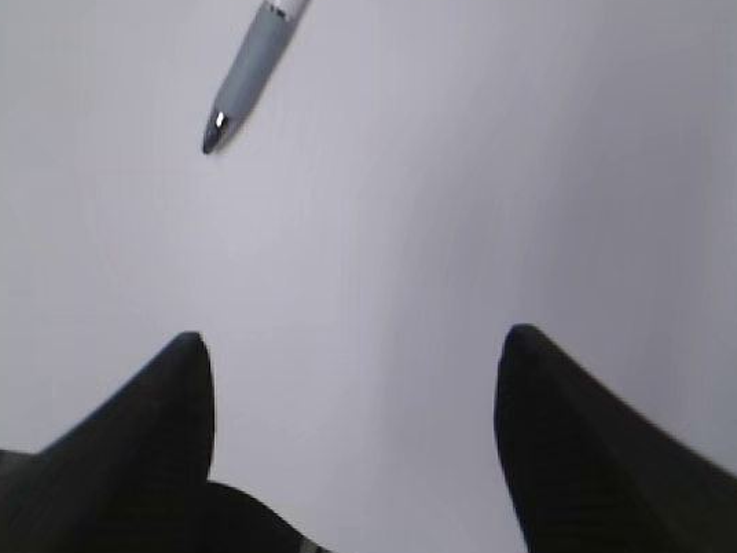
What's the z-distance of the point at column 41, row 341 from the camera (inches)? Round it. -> 10
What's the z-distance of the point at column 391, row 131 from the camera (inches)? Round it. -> 9
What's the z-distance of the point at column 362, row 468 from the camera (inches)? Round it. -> 10
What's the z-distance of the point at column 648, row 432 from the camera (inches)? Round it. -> 3
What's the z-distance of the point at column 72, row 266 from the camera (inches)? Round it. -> 10
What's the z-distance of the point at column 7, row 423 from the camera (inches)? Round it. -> 11
